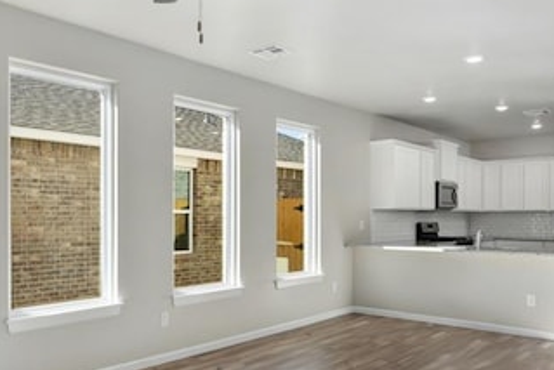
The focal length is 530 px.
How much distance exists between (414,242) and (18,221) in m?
6.27

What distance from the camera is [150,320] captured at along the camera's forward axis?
4.28 meters

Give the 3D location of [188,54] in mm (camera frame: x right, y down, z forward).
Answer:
(-791, -1127, 4667)

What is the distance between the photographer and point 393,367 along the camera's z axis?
452 centimetres

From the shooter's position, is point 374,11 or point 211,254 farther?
point 211,254

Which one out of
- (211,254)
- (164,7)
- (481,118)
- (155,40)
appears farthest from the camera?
(481,118)

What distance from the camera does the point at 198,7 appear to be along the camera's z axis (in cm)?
358

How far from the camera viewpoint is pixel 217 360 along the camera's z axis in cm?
453

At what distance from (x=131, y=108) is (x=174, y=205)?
0.94m

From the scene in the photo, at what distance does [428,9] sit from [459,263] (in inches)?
135

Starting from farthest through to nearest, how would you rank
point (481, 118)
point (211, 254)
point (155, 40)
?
point (481, 118) → point (211, 254) → point (155, 40)

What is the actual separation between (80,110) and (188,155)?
1163 mm

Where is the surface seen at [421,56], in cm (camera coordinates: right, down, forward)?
(119, -108, 486)

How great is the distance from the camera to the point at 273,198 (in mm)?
5690

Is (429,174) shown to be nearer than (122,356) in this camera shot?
No

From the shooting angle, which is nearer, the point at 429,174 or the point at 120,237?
the point at 120,237

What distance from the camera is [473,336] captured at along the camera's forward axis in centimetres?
579

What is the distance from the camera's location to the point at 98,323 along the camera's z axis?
387cm

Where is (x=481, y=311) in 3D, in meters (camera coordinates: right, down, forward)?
(2.20, 1.41, 6.15)

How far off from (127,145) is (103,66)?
2.05ft

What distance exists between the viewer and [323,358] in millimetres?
4719

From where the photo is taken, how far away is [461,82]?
582 centimetres

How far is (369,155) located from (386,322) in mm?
2218
